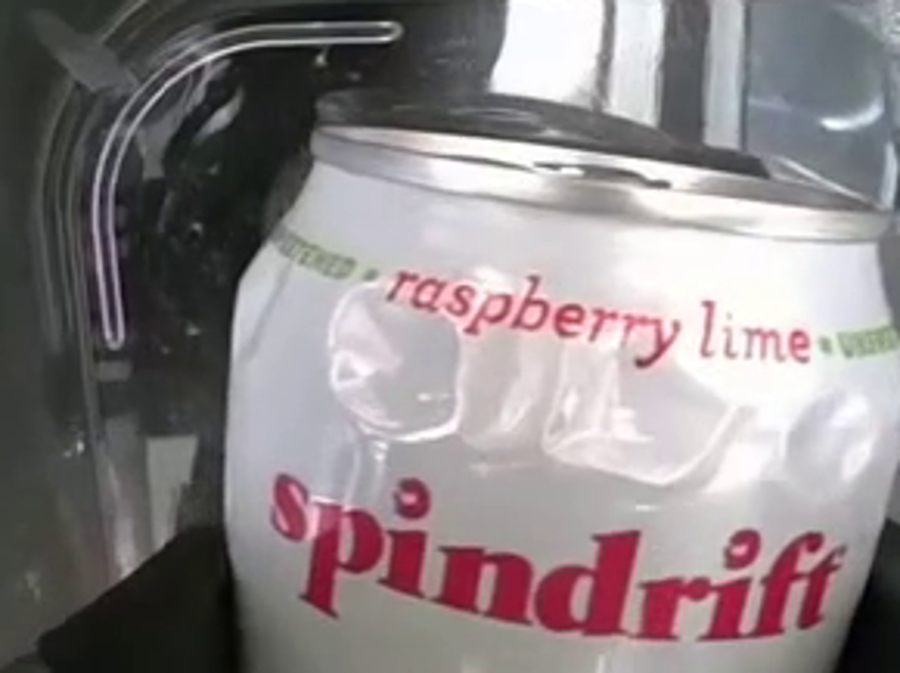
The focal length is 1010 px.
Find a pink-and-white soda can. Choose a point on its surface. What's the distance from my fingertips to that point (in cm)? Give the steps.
Where the fingertips would meet: at (472, 569), depth ≈ 10.9 cm
Pink-and-white soda can: at (566, 438), depth ≈ 7.2 cm
Forward = object depth - fingertip depth = 7.2 - 10.9 = -3.7 cm
Right of the fingertips ≈ 0.3 cm
Down from the fingertips ≈ -1.6 cm
Total distance = √(forward² + right² + down²) = √((-3.7)² + 0.3² + (-1.6)²) = 4.0 cm
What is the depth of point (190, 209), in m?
0.108
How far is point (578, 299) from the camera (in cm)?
7.3
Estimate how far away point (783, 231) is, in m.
0.076
